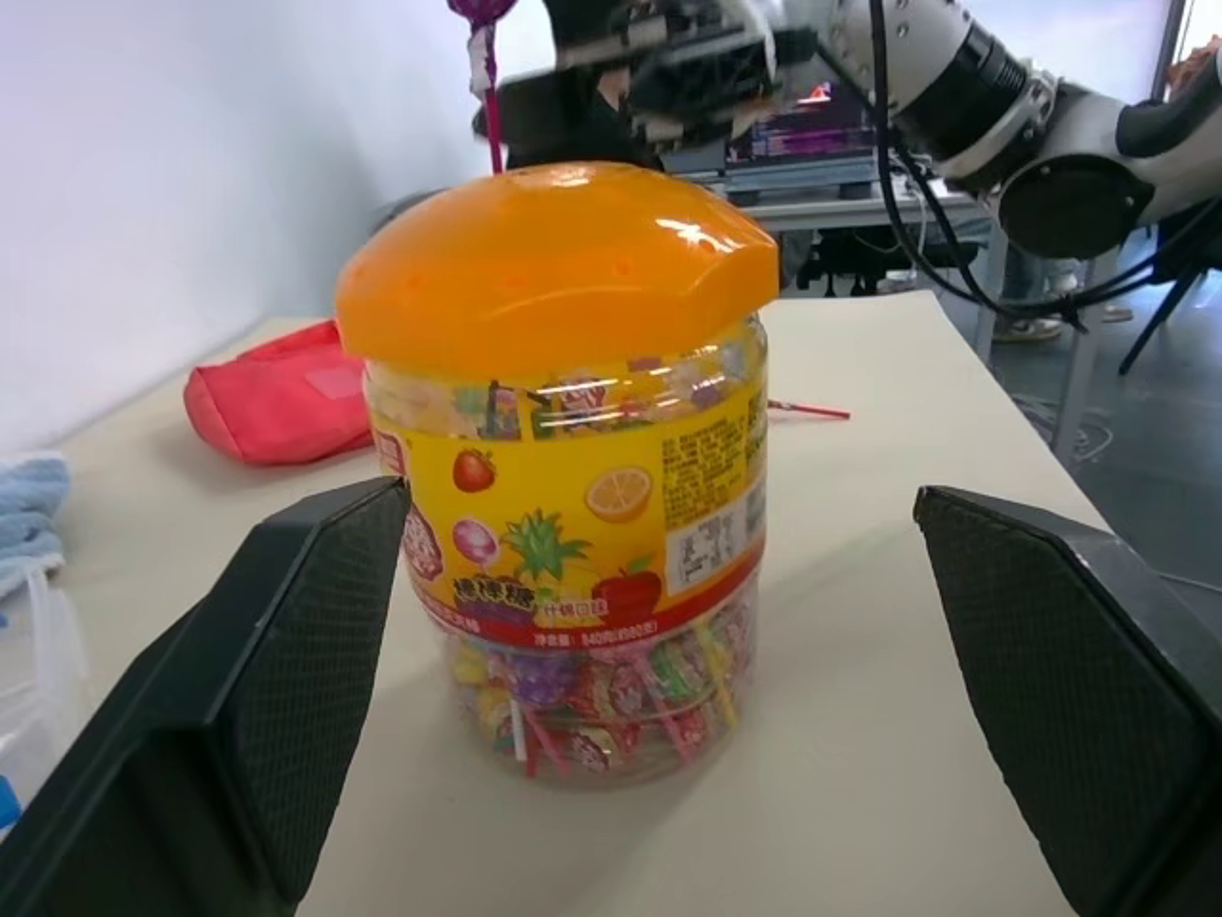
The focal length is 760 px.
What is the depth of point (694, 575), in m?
0.206
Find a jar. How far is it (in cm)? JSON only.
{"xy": [575, 480], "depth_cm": 18.4}
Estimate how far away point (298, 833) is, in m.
0.067
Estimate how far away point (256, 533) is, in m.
0.076
